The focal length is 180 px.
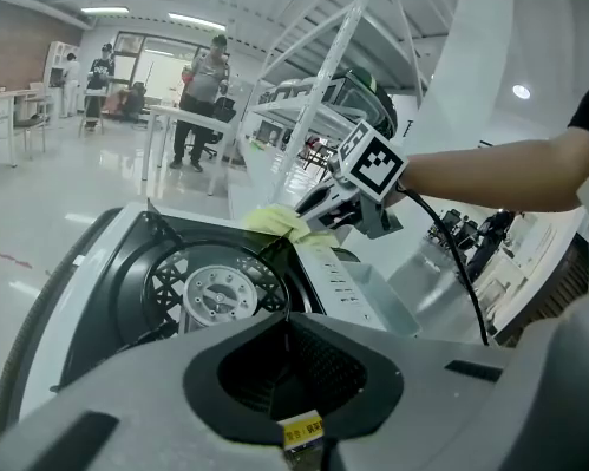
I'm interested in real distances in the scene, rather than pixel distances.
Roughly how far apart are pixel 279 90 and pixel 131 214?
4.717ft

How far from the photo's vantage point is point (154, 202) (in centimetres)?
129.0

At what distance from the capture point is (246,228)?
0.25m

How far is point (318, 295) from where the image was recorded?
0.20m

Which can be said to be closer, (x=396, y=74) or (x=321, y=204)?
(x=321, y=204)

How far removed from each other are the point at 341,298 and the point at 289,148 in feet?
1.74

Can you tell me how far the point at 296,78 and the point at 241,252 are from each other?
184.4 cm

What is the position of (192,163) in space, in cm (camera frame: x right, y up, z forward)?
(-144.2, 102.1, 218.8)

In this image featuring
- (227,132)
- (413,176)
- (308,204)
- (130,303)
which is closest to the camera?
(130,303)

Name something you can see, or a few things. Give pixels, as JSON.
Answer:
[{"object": "black cable", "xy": [469, 289]}]

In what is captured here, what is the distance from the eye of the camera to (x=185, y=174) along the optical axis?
1945 mm

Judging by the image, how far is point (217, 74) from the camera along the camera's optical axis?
1.53 m

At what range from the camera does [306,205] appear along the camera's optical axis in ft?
0.96

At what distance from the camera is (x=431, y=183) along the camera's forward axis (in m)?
0.21

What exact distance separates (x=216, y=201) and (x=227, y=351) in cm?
188.8

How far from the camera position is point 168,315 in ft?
0.37

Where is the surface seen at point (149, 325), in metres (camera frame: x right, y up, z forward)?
(-0.103, -0.067, 0.098)
